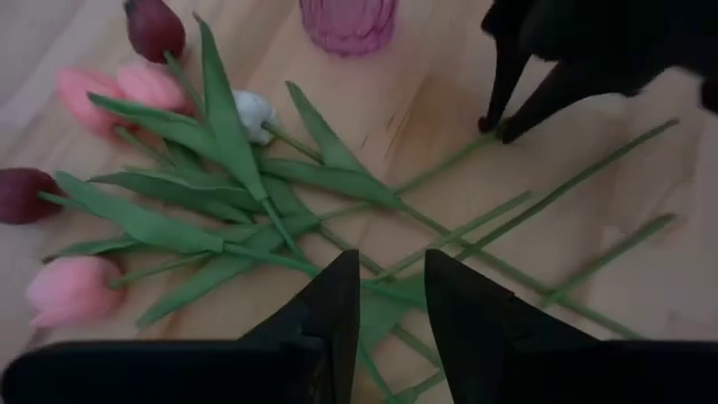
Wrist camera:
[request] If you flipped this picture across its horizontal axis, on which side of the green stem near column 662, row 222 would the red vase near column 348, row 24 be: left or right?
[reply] Left.
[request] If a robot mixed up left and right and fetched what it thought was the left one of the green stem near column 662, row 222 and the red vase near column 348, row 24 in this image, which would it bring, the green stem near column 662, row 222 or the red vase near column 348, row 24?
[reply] The green stem.
